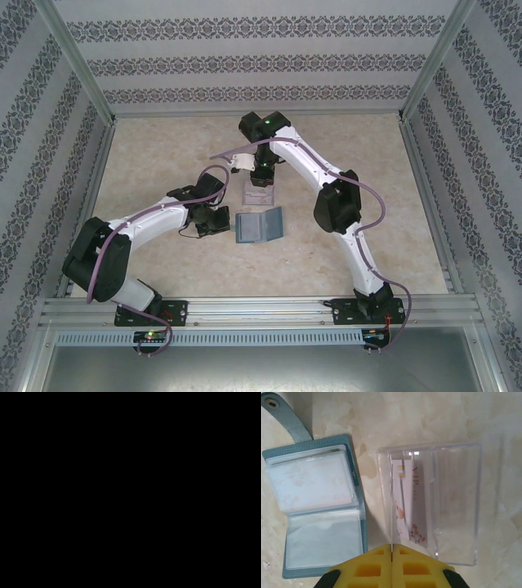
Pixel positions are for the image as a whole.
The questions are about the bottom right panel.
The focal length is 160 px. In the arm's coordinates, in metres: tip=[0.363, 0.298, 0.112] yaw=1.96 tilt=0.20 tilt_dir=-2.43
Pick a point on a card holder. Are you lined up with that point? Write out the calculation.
Card holder: pixel (318, 506)
Going straight down, the gripper lands at: (397, 500)
Error right in the image ≈ -0.092 m
Error up in the image ≈ -0.006 m
Image right, in the arm's axes = (cos(yaw), sin(yaw)) = (cos(1.96), sin(1.96)) = (-0.379, 0.925)
Image up, in the arm's axes = (-sin(yaw), cos(yaw)) = (-0.925, -0.379)
Move = error right * image right + error up * image up = -0.092 * (-0.379, 0.925) + (-0.006) * (-0.925, -0.379) = (0.040, -0.083) m
New position = tip + move = (0.363, 0.298) + (0.040, -0.083) = (0.403, 0.215) m
Distance to move = sqrt(0.040^2 + (-0.083)^2) = 0.092 m
Lined up (within 0.02 m)? 0.092 >= 0.02, so no
